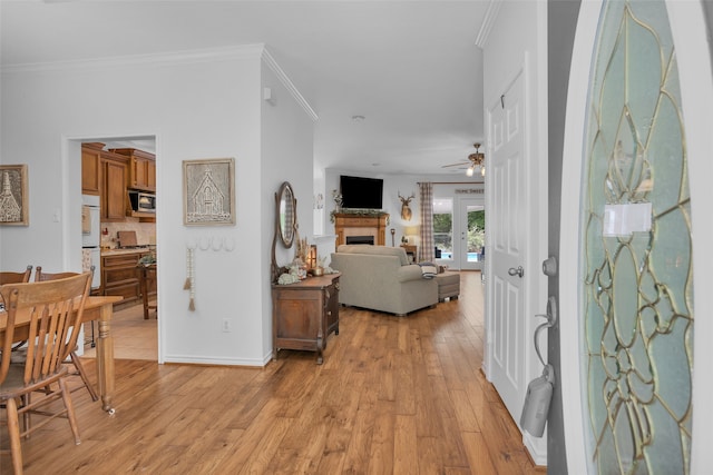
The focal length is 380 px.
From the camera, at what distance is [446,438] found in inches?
80.6

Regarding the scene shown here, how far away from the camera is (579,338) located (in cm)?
107

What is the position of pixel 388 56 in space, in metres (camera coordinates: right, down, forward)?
(0.27, -1.56, 3.25)

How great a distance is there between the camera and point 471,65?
3.42 metres

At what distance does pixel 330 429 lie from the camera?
2.15m

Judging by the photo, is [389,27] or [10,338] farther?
[389,27]

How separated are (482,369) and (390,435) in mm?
1237

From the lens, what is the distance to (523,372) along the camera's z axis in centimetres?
204

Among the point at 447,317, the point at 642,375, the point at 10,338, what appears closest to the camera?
the point at 642,375

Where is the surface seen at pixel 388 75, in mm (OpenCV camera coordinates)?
(306, -1570, 3648)

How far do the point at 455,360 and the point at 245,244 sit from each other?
205 cm

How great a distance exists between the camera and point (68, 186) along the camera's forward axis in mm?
3412

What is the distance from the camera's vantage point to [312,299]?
10.9 feet

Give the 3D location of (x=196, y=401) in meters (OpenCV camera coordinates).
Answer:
(-1.07, 1.10, 2.54)

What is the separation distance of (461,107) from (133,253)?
5185mm

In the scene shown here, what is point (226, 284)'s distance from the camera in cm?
318

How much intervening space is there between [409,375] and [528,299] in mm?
1329

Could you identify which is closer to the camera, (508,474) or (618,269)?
(618,269)

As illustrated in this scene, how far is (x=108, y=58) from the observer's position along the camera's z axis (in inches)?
127

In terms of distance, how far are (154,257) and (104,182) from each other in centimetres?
143

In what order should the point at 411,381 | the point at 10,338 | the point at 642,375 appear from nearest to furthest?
the point at 642,375 → the point at 10,338 → the point at 411,381

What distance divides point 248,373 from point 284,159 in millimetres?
2027

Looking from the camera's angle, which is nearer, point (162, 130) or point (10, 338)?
point (10, 338)
